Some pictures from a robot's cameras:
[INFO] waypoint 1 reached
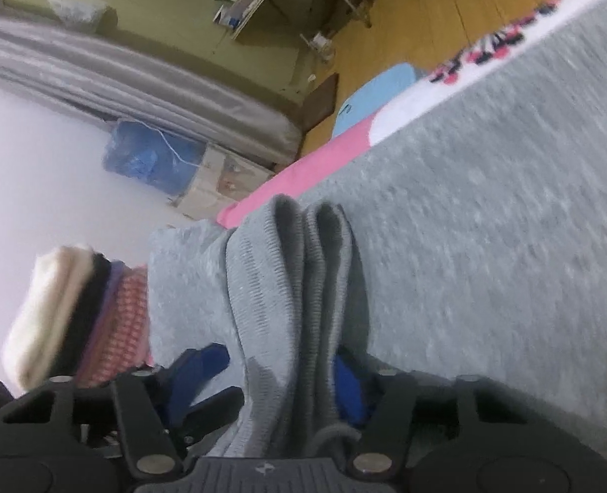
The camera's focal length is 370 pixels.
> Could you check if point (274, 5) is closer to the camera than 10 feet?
yes
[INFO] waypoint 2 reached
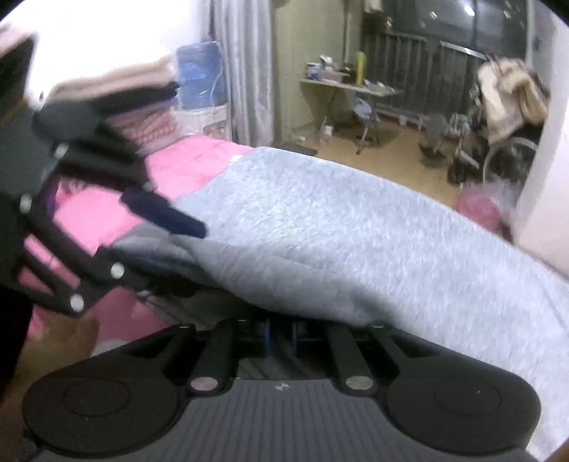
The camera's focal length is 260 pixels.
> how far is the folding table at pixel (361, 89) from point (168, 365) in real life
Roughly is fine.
approximately 5 feet
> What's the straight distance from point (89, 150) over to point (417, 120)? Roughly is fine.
approximately 9 feet
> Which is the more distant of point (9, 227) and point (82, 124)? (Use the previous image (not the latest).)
point (82, 124)
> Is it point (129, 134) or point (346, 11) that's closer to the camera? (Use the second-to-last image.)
point (129, 134)
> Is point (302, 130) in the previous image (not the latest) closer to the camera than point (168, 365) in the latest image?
no
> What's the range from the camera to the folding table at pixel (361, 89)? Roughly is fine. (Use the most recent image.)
approximately 4 feet
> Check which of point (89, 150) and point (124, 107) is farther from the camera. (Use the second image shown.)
point (124, 107)
